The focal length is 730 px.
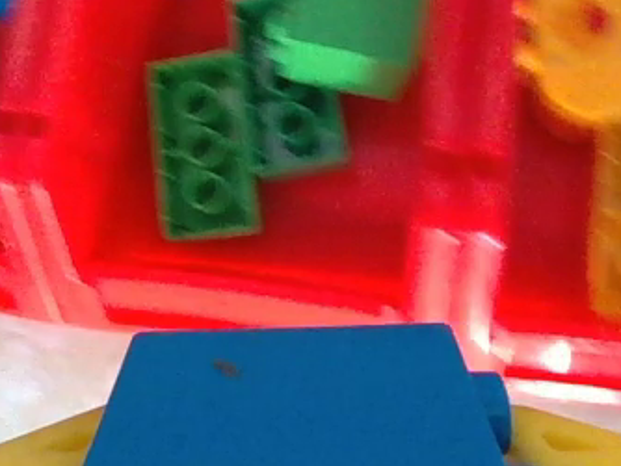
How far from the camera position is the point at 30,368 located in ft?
0.903

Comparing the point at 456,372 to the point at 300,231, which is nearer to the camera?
the point at 456,372

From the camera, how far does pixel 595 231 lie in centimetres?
22.6

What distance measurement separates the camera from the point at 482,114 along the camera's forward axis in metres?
0.181

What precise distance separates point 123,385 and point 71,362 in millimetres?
209

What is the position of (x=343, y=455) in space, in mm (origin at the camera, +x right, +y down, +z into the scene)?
(3, 20, 68)

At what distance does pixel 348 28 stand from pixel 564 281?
110mm

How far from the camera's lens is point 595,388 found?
0.209 metres

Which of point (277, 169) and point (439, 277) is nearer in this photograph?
point (439, 277)

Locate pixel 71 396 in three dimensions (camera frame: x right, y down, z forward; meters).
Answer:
(-0.088, 0.060, 0.272)

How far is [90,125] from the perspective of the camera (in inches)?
8.65

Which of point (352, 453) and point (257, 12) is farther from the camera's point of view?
point (257, 12)

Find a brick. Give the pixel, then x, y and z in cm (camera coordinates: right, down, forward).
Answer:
(296, 461), at (-0.1, 2.0, 6.7)

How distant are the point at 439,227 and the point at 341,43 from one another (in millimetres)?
66

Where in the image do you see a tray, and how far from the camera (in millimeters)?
[261, 297], 221 millimeters

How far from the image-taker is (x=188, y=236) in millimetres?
244

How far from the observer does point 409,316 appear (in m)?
0.205

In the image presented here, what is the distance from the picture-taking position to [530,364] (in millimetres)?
210
